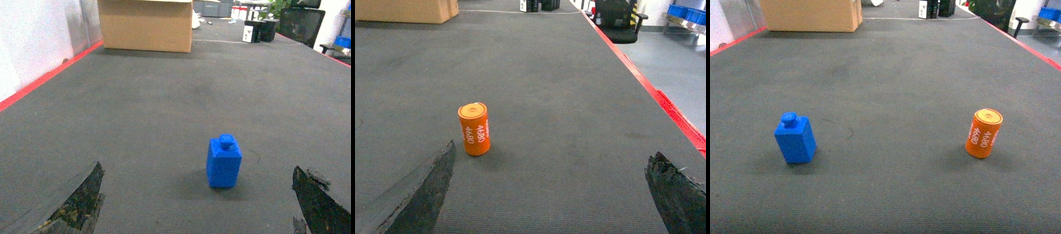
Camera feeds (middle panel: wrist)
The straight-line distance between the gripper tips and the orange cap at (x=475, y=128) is 27.8 centimetres.
